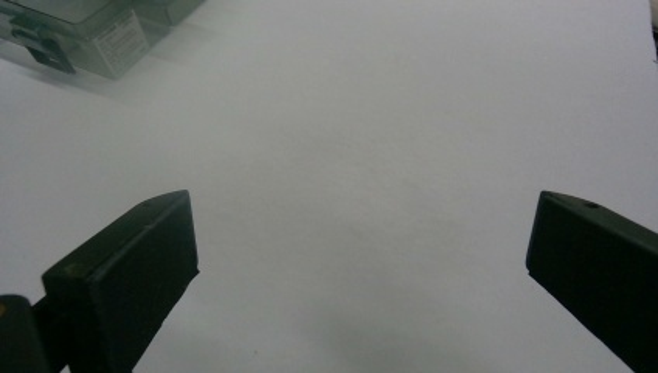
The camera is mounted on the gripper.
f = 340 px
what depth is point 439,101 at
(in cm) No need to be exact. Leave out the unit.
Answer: 23
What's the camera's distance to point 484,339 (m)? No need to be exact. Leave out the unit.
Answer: 0.15
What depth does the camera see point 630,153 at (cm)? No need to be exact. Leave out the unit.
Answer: 21
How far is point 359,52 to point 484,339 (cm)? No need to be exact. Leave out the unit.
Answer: 20
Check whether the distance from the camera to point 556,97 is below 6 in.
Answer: nope
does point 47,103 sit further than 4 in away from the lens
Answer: yep
